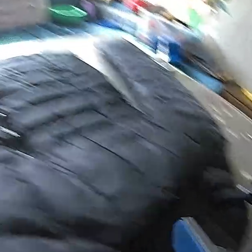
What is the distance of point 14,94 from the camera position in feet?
1.30

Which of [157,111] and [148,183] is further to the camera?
[157,111]

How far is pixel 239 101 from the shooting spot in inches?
62.01

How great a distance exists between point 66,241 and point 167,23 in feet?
6.24

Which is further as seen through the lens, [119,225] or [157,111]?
[157,111]

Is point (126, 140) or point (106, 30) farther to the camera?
point (106, 30)

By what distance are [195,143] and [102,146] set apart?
16.5 cm

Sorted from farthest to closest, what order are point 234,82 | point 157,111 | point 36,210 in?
point 234,82
point 157,111
point 36,210

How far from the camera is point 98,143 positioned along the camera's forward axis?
0.36 meters

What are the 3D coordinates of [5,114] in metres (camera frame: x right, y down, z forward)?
(-0.187, -0.021, 0.357)

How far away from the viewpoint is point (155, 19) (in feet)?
6.30

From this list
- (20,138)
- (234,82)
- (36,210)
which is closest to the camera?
(36,210)

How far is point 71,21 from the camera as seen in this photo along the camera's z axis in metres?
2.10

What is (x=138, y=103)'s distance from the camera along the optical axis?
0.48 metres

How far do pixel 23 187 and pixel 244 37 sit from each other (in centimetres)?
182.2

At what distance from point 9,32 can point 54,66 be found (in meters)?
1.56

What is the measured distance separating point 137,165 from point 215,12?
1773mm

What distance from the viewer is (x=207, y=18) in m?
1.76

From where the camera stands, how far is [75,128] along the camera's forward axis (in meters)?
0.37

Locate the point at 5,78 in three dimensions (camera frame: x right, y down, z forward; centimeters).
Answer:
(-22.3, -9.4, 42.4)

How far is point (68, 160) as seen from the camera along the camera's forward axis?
31.5 centimetres

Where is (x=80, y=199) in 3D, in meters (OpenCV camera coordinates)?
(-0.050, 0.083, 0.271)

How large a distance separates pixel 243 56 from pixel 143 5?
0.98 meters
